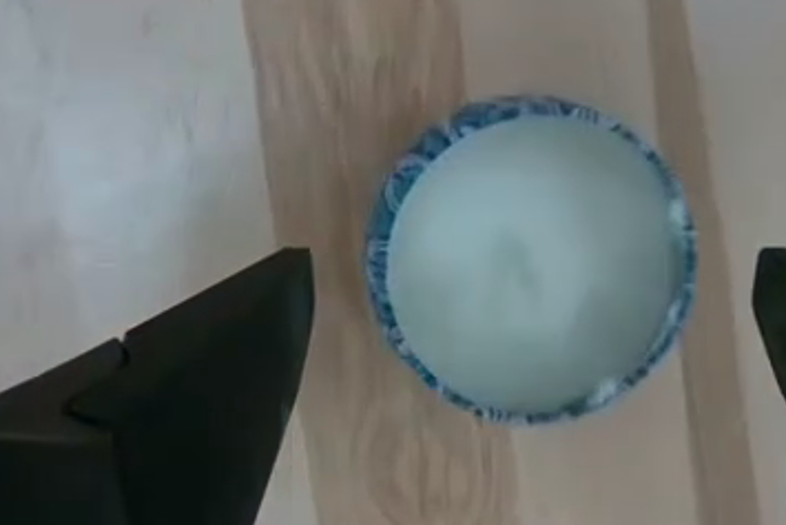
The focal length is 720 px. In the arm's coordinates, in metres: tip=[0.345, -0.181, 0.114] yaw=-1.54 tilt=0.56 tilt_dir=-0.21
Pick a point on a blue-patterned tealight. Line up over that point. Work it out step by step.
Blue-patterned tealight: at (532, 255)
Going straight down, the gripper lands at: (511, 289)
Error right in the picture: about 0.004 m
Error up in the picture: about 0.006 m
Picture right, in the arm's axes = (cos(yaw), sin(yaw)) = (cos(-1.54), sin(-1.54)) = (0.031, -1.000)
Picture up, in the arm's axes = (-sin(yaw), cos(yaw)) = (1.000, 0.031)
Move = error right * picture right + error up * picture up = 0.004 * (0.031, -1.000) + 0.006 * (1.000, 0.031) = (0.006, -0.004) m
Goal = tip + move = (0.345, -0.181) + (0.006, -0.004) = (0.351, -0.185) m
Distance to move = sqrt(0.006^2 + (-0.004)^2) = 0.007 m
Lined up before the move (within 0.02 m)? 0.007 < 0.02, so yes
